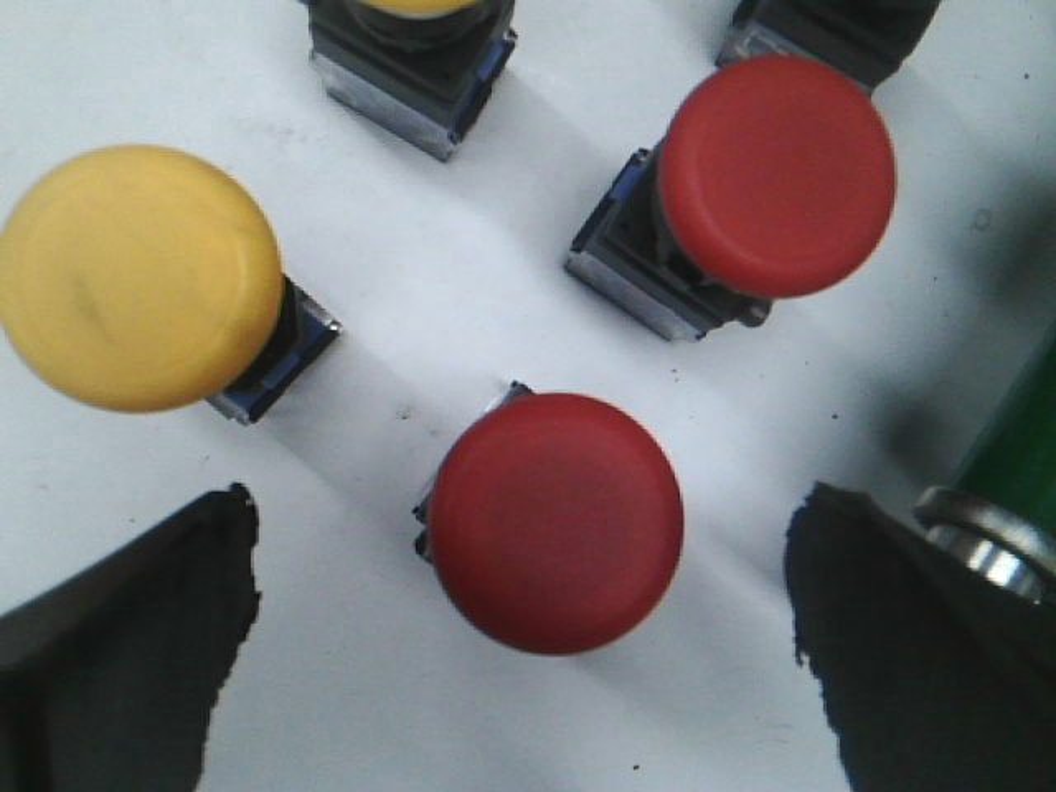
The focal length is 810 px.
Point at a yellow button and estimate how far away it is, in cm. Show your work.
Pixel: (141, 271)
Edge pixels: (141, 146), (141, 410)
Apparent size = 410 - 146 = 264 px
Physical size: about 3.7 cm
Depth = focal length * physical size / apparent size = 810 * 3.7 / 264 = 11.4 cm
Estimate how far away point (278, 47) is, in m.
0.190
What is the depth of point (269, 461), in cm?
18.4
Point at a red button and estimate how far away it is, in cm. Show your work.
Pixel: (555, 504)
Edge pixels: (556, 395), (556, 652)
Apparent size = 652 - 395 = 257 px
Physical size: about 3.8 cm
Depth = focal length * physical size / apparent size = 810 * 3.8 / 257 = 12.0 cm
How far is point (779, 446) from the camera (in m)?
0.200
